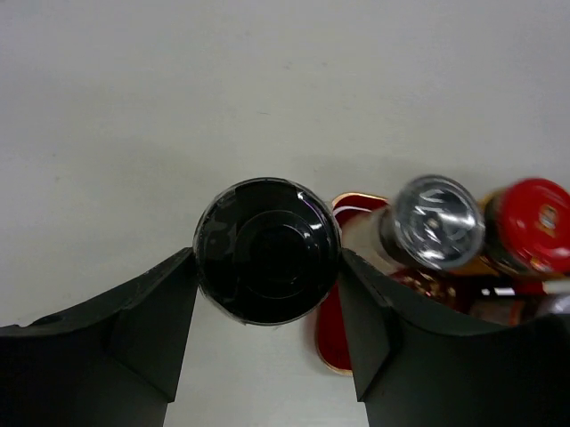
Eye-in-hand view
Guess how far the spot at 141,179 is from the lens. In centimetres, please. Number only. 33.0
What's the depth to the spot at 55,243? In centimetres, please. Number only. 30.4
The spot at 559,260 is how far from the camera? In centimetres, please. Number only. 22.3
the depth at the spot at 77,154? In centimetres, please. Number only. 32.6
